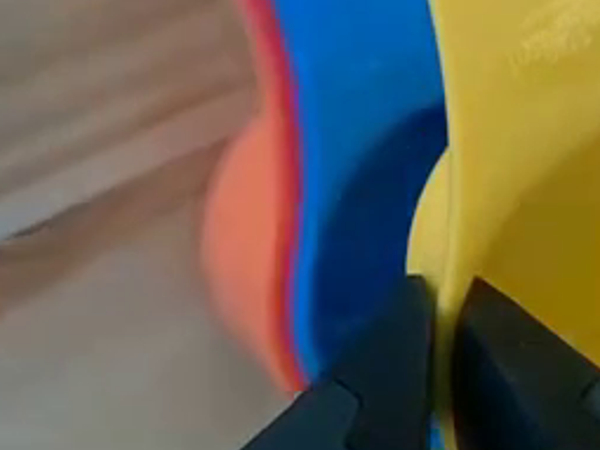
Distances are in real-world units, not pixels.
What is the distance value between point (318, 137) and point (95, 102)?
0.214 ft

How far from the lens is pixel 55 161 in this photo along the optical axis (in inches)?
6.83

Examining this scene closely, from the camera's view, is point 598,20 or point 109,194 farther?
point 109,194

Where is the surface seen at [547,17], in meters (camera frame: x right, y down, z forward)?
(0.028, -0.023, 0.082)

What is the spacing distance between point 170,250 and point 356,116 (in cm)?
7.3

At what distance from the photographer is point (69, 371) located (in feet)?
0.607

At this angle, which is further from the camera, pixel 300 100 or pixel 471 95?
pixel 300 100

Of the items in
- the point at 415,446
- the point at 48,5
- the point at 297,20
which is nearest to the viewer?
the point at 415,446

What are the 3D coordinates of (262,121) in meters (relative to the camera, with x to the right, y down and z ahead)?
(-0.009, -0.026, 0.189)

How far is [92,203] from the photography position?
179 mm

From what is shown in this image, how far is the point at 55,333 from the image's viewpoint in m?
0.182

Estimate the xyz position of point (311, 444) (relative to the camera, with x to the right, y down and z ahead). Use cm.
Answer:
(0.1, 1.7, 6.2)

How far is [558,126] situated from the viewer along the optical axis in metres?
0.087

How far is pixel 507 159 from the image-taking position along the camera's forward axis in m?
0.088

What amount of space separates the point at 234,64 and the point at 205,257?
48 millimetres

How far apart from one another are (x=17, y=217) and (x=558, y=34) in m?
0.129

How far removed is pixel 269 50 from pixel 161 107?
5.6 cm

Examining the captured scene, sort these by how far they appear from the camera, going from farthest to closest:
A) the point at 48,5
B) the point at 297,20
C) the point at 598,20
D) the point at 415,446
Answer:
the point at 48,5 → the point at 297,20 → the point at 598,20 → the point at 415,446

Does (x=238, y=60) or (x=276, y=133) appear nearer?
(x=276, y=133)

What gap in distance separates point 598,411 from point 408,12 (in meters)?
0.089

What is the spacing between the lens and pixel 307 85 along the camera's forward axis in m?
0.131

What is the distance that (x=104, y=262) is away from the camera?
0.183 m

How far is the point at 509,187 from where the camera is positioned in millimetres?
89
